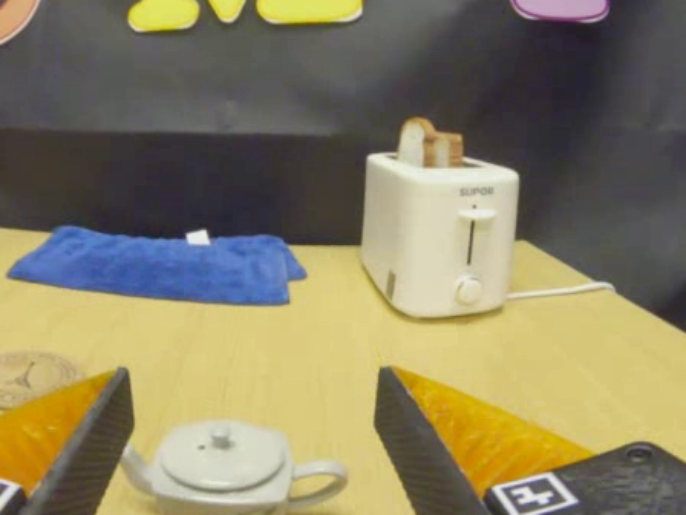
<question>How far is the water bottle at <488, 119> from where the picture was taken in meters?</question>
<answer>Can't see any water bottle</answer>
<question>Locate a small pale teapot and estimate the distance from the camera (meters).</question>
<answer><227, 478>, 0.18 metres</answer>
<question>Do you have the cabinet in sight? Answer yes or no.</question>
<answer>No</answer>
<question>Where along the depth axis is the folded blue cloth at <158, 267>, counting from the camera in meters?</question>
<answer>0.57 metres</answer>
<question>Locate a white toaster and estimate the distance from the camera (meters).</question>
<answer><441, 233>, 0.47 metres</answer>
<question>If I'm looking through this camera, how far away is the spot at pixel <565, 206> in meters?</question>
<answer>0.72 metres</answer>
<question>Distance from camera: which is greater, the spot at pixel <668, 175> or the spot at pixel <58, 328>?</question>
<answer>The spot at pixel <668, 175></answer>
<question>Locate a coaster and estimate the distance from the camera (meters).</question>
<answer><23, 376>, 0.30 metres</answer>
